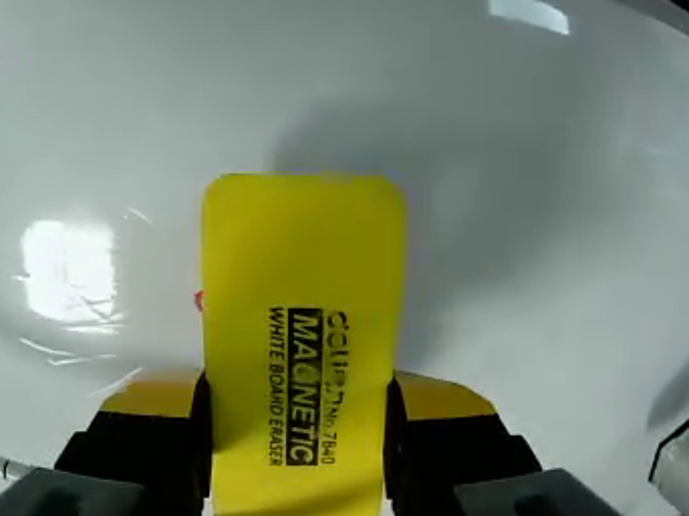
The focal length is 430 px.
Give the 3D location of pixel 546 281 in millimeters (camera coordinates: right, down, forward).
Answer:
(93, 13, 180)

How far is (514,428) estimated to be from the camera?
201 millimetres

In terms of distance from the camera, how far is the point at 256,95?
0.14 m

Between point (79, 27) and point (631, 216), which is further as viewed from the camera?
point (631, 216)

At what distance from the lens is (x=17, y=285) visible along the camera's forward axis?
14.0 cm

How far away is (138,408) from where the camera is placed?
7.9cm

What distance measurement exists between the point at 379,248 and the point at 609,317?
171 mm

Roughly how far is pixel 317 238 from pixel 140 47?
0.338 feet

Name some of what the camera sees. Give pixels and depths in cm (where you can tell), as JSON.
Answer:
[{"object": "tiny red trace", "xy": [198, 301]}, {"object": "eraser", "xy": [303, 335], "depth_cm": 9.4}]

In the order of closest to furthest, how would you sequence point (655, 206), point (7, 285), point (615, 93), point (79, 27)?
point (79, 27)
point (7, 285)
point (615, 93)
point (655, 206)

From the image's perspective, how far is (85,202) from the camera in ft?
0.45

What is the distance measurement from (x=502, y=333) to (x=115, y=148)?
0.18 meters

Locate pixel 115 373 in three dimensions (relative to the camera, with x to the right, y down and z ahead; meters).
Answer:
(-0.094, 0.053, 0.157)

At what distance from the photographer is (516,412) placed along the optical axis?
19.8cm

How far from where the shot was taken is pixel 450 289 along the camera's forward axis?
171 millimetres

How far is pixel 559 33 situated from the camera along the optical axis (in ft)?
0.49

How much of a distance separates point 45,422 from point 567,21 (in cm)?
30.7
